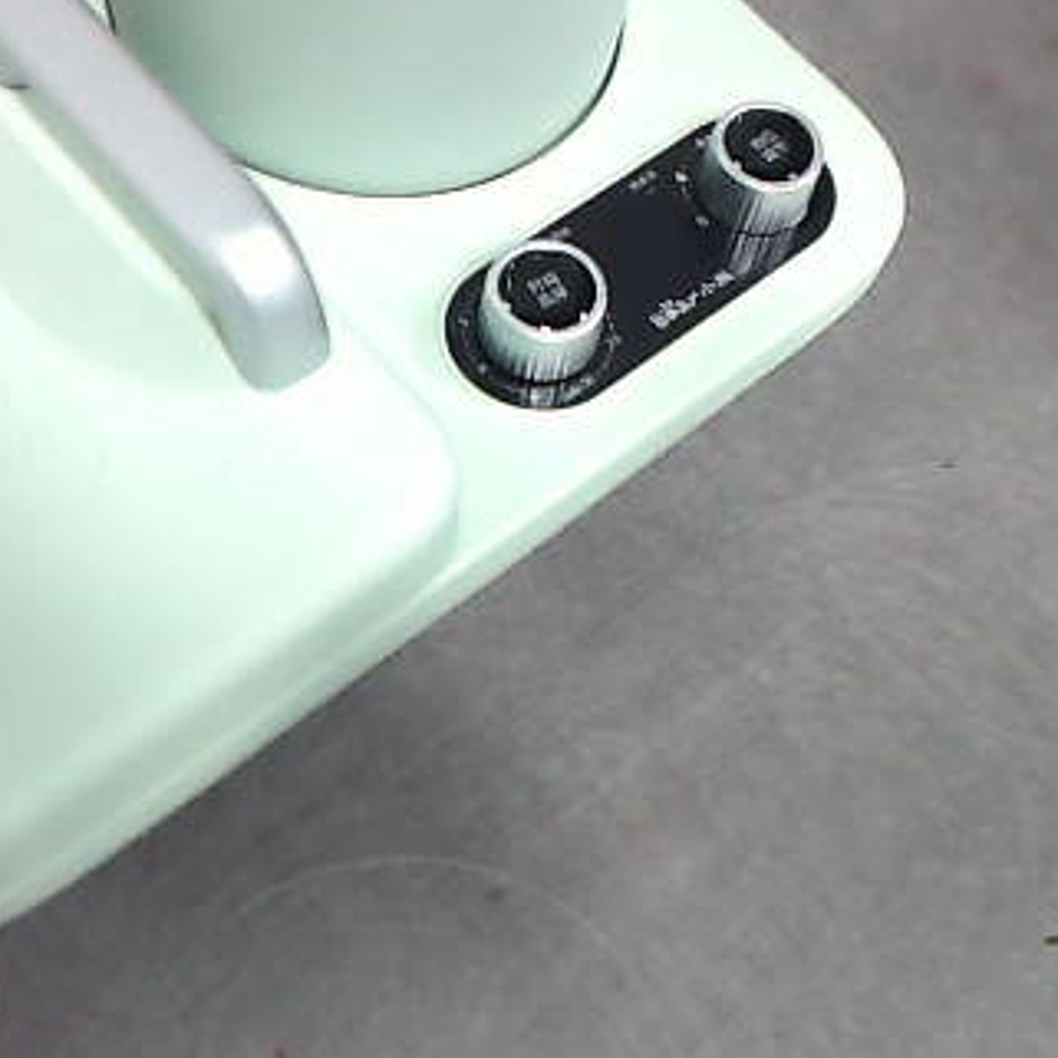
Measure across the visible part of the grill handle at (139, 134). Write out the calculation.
Physical size ≈ 2.5 cm
Edges: (92, 177), (175, 103)
Apparent size = sqrt((175 - 92)^2 + (177 - 103)^2) = 111 px
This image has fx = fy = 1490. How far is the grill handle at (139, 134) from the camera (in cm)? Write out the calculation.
Distance = focal length * physical size / apparent size = 1490 * 2.5 / 111 = 33.6 cm
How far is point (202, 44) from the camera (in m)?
0.388
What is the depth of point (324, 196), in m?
0.421
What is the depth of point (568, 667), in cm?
43.4
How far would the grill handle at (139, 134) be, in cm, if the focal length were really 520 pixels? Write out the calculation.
Distance = focal length * physical size / apparent size = 520 * 2.5 / 111 = 11.7 cm
